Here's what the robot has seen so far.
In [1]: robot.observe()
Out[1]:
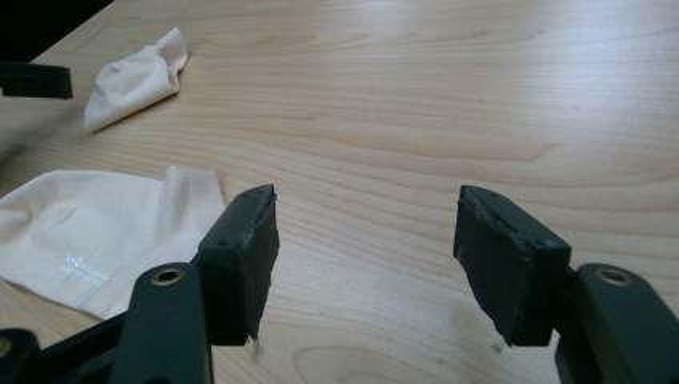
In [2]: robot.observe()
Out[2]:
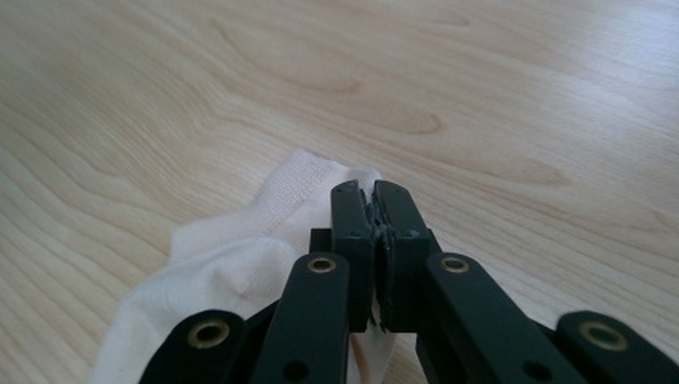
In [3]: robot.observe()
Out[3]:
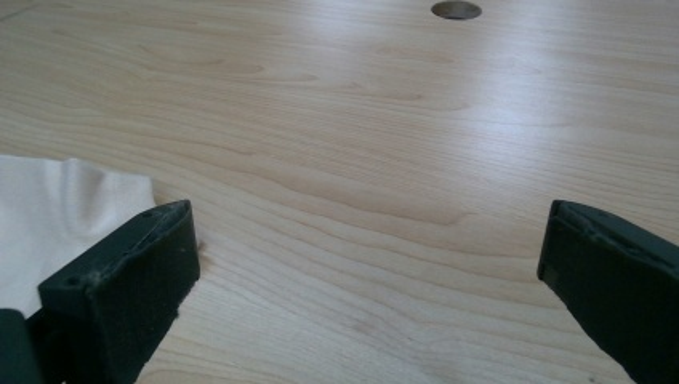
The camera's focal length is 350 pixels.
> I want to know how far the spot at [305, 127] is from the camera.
about 9.3 inches
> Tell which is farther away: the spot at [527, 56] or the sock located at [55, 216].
the spot at [527, 56]
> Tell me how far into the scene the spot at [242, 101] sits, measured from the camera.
about 10.3 inches
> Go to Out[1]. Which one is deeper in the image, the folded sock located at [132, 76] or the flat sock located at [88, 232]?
the folded sock
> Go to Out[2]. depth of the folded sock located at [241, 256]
about 3.8 inches
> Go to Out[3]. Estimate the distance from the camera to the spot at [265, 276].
about 6.5 inches
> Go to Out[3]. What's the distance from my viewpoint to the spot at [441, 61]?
about 11.3 inches
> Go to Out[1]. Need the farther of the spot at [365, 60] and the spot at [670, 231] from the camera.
the spot at [365, 60]
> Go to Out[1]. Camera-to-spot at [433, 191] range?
about 6.5 inches
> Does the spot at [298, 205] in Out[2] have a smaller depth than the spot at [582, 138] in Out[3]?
yep
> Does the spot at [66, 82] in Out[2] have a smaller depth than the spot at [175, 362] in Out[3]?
nope
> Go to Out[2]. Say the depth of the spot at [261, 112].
about 6.3 inches
